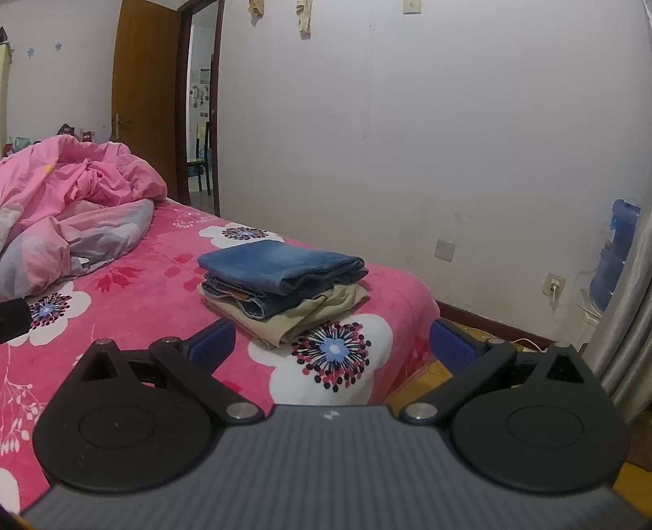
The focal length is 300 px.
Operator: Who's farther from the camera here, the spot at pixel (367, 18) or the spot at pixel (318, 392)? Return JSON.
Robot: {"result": "spot at pixel (367, 18)"}
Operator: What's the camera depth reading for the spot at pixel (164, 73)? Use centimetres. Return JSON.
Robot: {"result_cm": 204.4}
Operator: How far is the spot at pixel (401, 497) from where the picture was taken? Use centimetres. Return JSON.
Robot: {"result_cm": 3.4}
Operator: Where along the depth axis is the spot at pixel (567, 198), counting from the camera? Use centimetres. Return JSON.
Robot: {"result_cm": 85.6}
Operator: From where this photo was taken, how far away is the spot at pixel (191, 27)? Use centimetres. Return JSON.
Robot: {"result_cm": 205.1}
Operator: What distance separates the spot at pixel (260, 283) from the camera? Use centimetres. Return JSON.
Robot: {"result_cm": 41.6}
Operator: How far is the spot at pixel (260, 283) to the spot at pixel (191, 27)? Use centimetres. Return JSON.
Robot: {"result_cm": 303.7}
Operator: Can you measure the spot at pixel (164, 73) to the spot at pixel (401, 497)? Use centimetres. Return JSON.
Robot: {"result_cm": 303.4}
